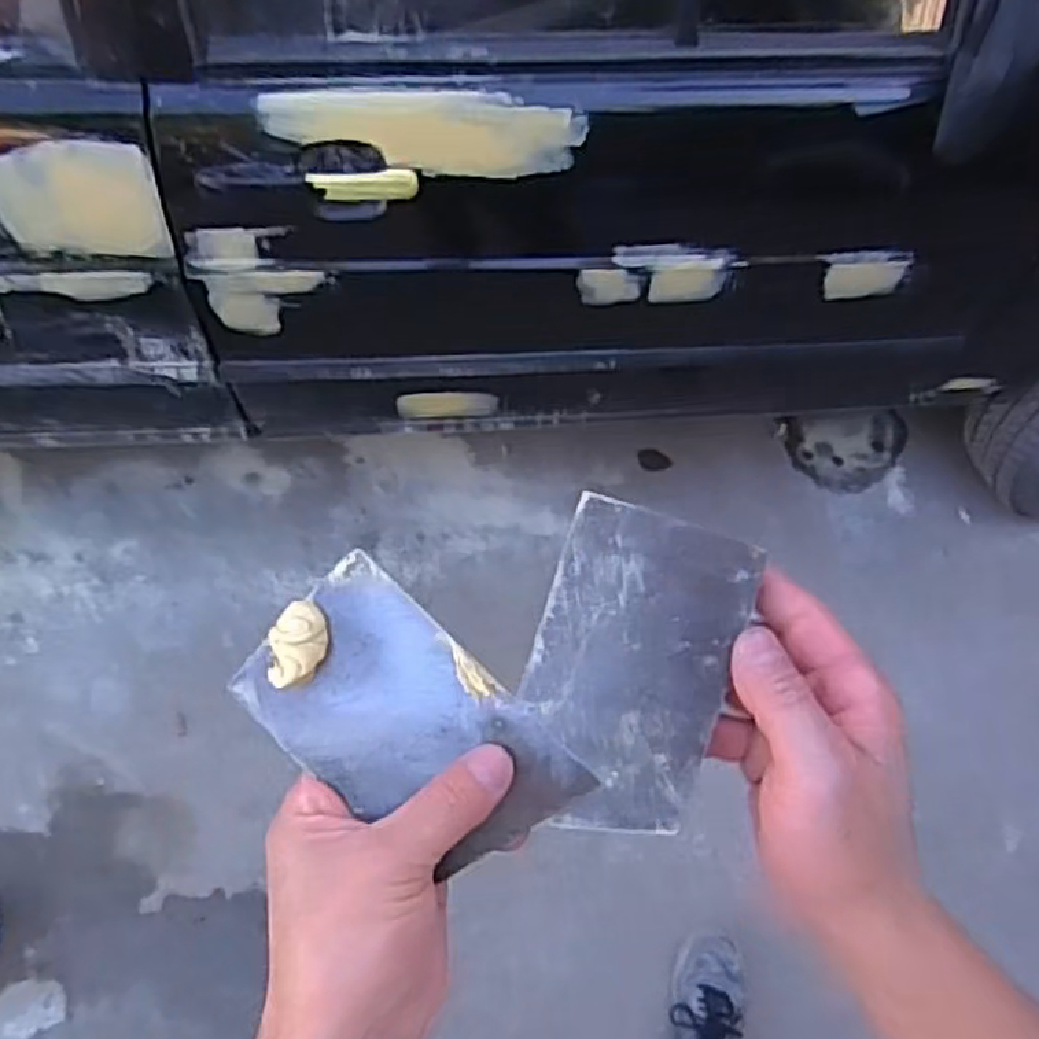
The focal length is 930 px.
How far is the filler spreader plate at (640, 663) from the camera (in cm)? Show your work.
Opposite edges: (675, 518), (576, 829)
Physical size ≈ 11.9 cm
Size in the image = √((675 - 576)² + (829 - 518)²) = 326 px
Depth = focal length · physical size / size in the image = 930 · 11.9 / 326 = 33.9 cm
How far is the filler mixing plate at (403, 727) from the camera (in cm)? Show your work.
Opposite edges: (281, 612), (525, 838)
Physical size ≈ 12.2 cm
Size in the image = √((525 - 281)² + (838 - 612)²) = 333 px
Depth = focal length · physical size / size in the image = 930 · 12.2 / 333 = 34.1 cm
